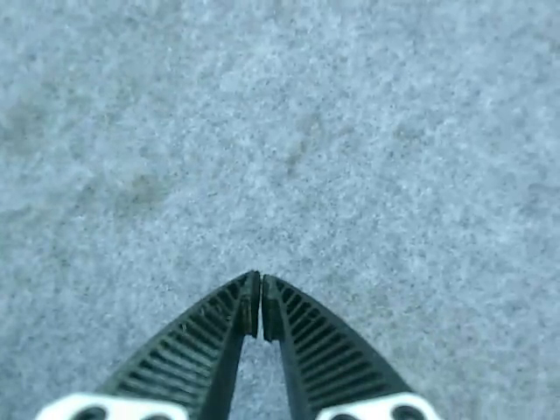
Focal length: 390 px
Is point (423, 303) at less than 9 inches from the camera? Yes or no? Yes
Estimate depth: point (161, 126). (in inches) Roughly 5.9 inches
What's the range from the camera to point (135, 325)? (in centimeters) Roughly 13.9 centimeters
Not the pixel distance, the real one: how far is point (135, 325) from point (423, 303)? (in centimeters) Roughly 10.0 centimeters
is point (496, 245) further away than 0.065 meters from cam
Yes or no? Yes
